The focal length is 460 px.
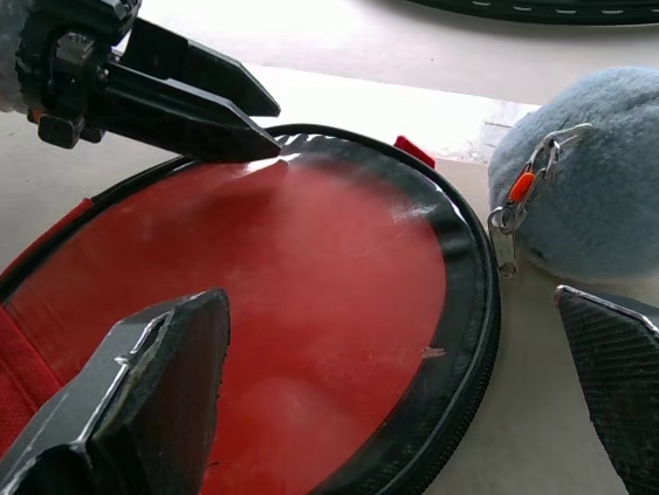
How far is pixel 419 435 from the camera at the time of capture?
129 mm

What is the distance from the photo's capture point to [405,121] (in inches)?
9.49

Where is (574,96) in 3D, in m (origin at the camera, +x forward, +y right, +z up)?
(0.147, 0.079, 0.049)

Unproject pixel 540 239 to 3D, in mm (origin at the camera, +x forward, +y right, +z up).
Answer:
(154, 71, 3)

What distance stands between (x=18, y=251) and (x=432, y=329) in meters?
0.19

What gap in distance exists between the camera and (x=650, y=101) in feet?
0.43

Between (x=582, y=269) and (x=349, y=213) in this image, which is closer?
(x=582, y=269)

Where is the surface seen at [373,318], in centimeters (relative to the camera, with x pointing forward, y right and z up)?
(16.0, 1.5, -2.5)

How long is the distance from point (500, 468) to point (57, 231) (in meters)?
0.18

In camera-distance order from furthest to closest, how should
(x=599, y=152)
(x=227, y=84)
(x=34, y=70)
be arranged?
1. (x=227, y=84)
2. (x=34, y=70)
3. (x=599, y=152)

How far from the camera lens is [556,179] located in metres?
0.14

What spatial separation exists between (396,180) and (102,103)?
0.396 ft

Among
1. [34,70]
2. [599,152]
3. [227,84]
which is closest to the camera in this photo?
[599,152]

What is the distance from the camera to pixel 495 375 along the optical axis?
0.14 meters

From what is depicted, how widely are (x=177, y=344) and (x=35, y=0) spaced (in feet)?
0.52

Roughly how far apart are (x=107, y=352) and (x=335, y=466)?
8.5 centimetres

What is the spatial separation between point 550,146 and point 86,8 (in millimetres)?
166

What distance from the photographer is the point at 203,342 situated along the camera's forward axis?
84 mm

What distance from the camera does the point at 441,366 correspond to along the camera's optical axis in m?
0.14

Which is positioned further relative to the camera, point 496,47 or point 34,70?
point 496,47

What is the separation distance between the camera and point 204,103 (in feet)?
0.65

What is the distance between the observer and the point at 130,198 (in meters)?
0.19
